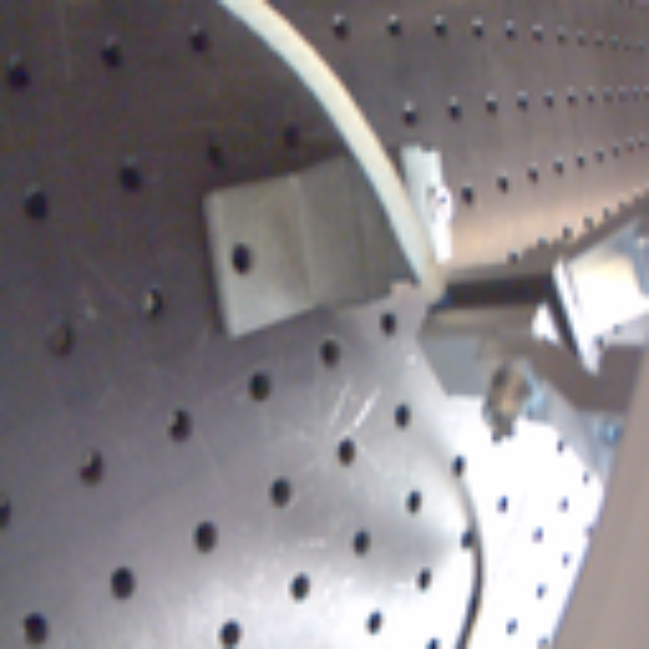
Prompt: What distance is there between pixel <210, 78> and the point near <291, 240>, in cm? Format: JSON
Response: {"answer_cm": 4.0}

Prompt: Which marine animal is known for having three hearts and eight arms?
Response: The octopus

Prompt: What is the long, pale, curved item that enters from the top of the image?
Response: A tube or cable

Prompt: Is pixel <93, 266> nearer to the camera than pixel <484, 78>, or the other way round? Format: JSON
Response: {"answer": "pixel <93, 266>"}

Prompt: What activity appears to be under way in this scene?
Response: Possibly handling or assembling hardware

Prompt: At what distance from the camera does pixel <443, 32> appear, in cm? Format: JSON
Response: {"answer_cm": 18.7}

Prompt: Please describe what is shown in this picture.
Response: A metal surface with rows of small holes is shown, with a bent grey metal piece, a pale curved tube or cable, and some other hardware on or above it.

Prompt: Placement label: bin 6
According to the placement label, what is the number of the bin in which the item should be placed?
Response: The item should be placed in bin 6.

